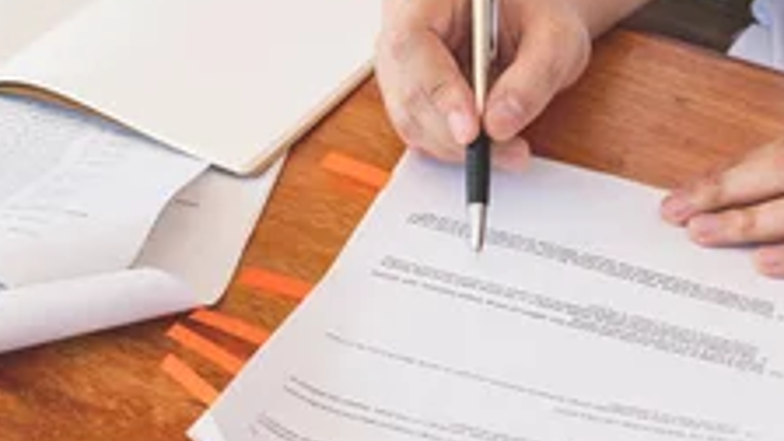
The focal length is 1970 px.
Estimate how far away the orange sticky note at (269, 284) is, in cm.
97.5
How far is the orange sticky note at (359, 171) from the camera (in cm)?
106.8
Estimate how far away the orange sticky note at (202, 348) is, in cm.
92.8
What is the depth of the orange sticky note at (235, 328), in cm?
94.4
